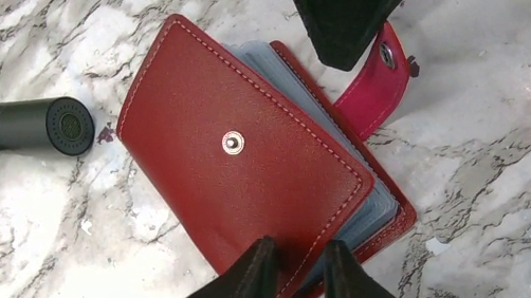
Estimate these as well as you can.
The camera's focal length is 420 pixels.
Work out the camera-relative left/right, up/down and forward/back move that takes the red strap at <373, 94> to the spot where the dark cylinder at <58, 123> is.
(A) 0.143 m left, then 0.008 m down, then 0.020 m forward
(B) 0.143 m right, then 0.008 m down, then 0.020 m forward
(A)
If the robot picked up the card holder at <285, 182>, would it need to carry it left or right to reach the dark cylinder at <58, 123>?
(A) right
(B) left
(B)
To put the card holder at <285, 182> at the red strap at <373, 94>, which way in the frame must it move? Choose up or down.
(A) up
(B) down
(A)
